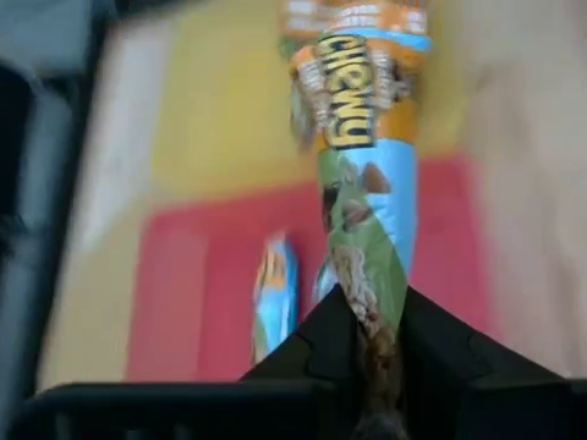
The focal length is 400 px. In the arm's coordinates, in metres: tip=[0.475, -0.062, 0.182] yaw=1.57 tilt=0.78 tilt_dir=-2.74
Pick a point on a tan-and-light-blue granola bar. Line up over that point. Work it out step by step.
Tan-and-light-blue granola bar: at (357, 147)
Going straight down, the gripper lands at: (366, 293)
Offset right in the image ≈ 0.007 m (as if seen from straight overhead; perspective puts the point's pixel left of the landing spot)
Offset up in the image ≈ 0.031 m
Image right, in the arm's axes = (cos(yaw), sin(yaw)) = (cos(1.57), sin(1.57)) = (0.001, 1.000)
Image up, in the arm's axes = (-sin(yaw), cos(yaw)) = (-1.000, 0.001)
Move = offset right · image right + offset up · image up = 0.007 · (0.001, 1.000) + 0.031 · (-1.000, 0.001) = (-0.031, 0.007) m
New position = tip + move = (0.475, -0.062) + (-0.031, 0.007) = (0.444, -0.055) m
Distance to move = √((-0.031)² + 0.007²) = 0.032 m
Already lined up (within 0.02 m)? 0.032 ≥ 0.02, so no
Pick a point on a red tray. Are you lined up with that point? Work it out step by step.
Red tray: at (193, 293)
Going straight down, the gripper lands at: (366, 293)
Offset right in the image ≈ -0.213 m
Offset up in the image ≈ 0.046 m
Image right, in the arm's axes = (cos(yaw), sin(yaw)) = (cos(1.57), sin(1.57)) = (0.001, 1.000)
Image up, in the arm's axes = (-sin(yaw), cos(yaw)) = (-1.000, 0.001)
Move = offset right · image right + offset up · image up = -0.213 · (0.001, 1.000) + 0.046 · (-1.000, 0.001) = (-0.046, -0.213) m
New position = tip + move = (0.475, -0.062) + (-0.046, -0.213) = (0.429, -0.275) m
Distance to move = √((-0.046)² + (-0.213)²) = 0.218 m
Lined up (within 0.02 m)? 0.218 ≥ 0.02, so no
